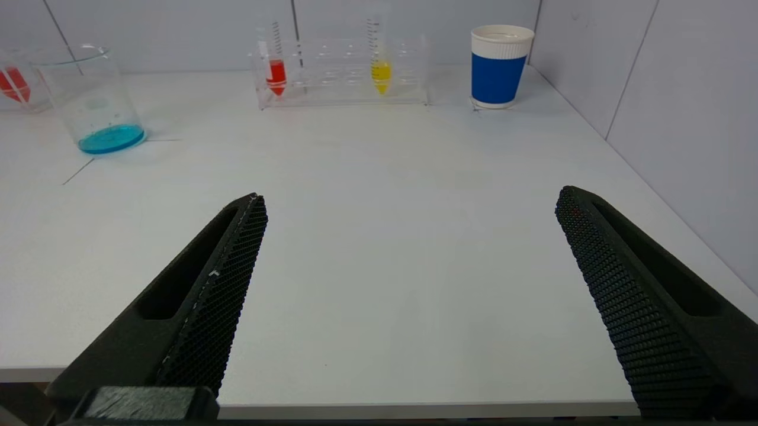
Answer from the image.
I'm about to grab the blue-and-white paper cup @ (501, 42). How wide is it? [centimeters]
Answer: approximately 6.2 centimeters
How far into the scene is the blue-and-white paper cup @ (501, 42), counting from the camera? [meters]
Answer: approximately 0.448 meters
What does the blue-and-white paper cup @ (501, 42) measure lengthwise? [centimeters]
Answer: approximately 10.8 centimeters
